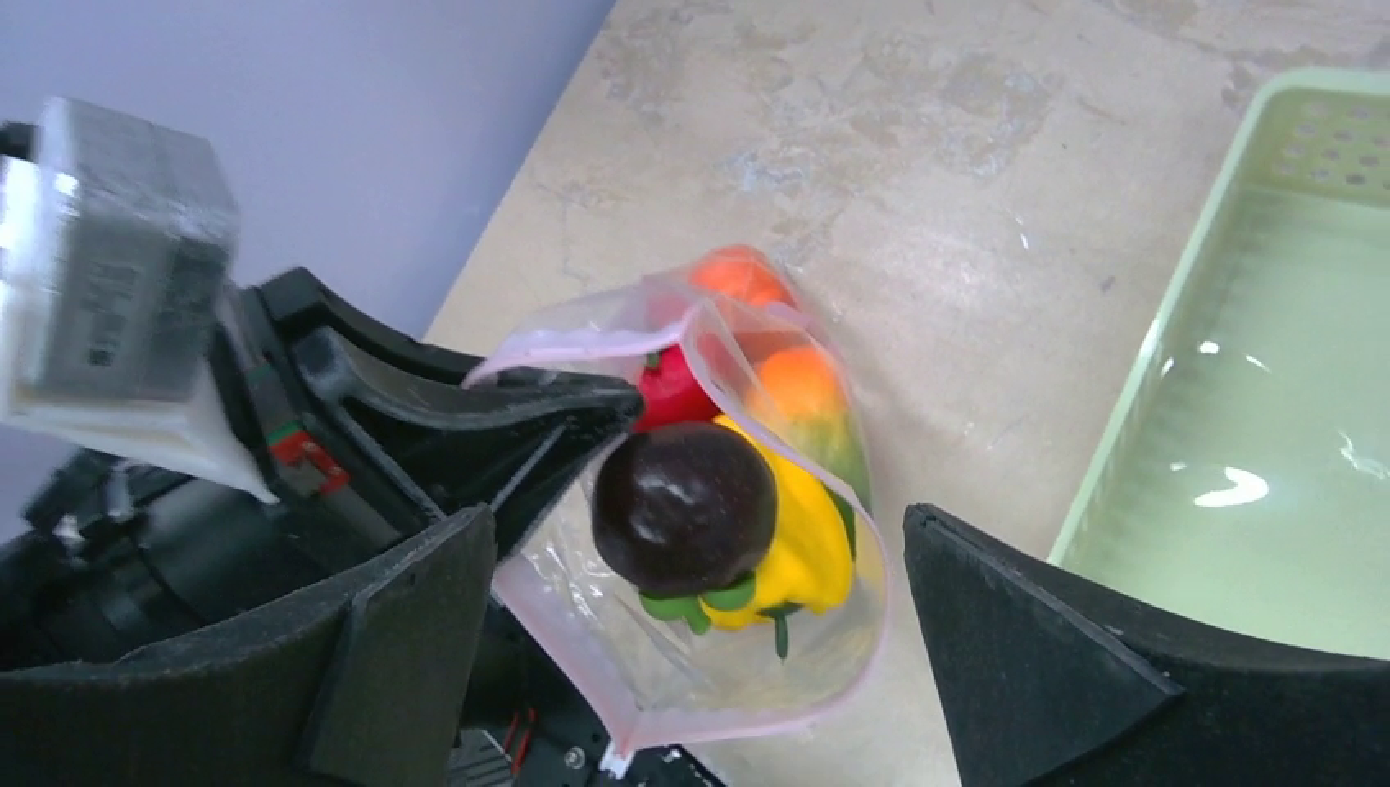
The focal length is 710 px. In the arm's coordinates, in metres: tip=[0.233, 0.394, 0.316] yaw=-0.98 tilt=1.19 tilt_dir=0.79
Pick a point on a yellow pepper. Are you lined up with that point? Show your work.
Yellow pepper: at (804, 574)
Spot straight below the gripper: (939, 600)
Error right in the image ≈ -0.026 m
Error up in the image ≈ 0.003 m
Image right, in the arm's axes = (cos(yaw), sin(yaw)) = (cos(-0.98), sin(-0.98)) = (0.557, -0.830)
Image up, in the arm's axes = (-sin(yaw), cos(yaw)) = (0.830, 0.557)
Move = error right × image right + error up × image up = -0.026 × (0.557, -0.830) + 0.003 × (0.830, 0.557) = (-0.012, 0.023) m
New position = tip + move = (0.233, 0.394) + (-0.012, 0.023) = (0.221, 0.417) m
Length of the move = √((-0.012)² + 0.023²) = 0.026 m
Lined up (within 0.02 m)? 0.026 ≥ 0.02, so no
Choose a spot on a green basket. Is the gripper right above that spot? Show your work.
Green basket: at (1228, 520)
Spot straight below the gripper: (939, 600)
Error right in the image ≈ 0.143 m
Error up in the image ≈ 0.034 m
Image right, in the arm's axes = (cos(yaw), sin(yaw)) = (cos(-0.98), sin(-0.98)) = (0.557, -0.830)
Image up, in the arm's axes = (-sin(yaw), cos(yaw)) = (0.830, 0.557)
Move = error right × image right + error up × image up = 0.143 × (0.557, -0.830) + 0.034 × (0.830, 0.557) = (0.108, -0.100) m
New position = tip + move = (0.233, 0.394) + (0.108, -0.100) = (0.341, 0.294) m
Length of the move = √(0.108² + (-0.100)²) = 0.147 m
Lined up (within 0.02 m)? 0.147 ≥ 0.02, so no
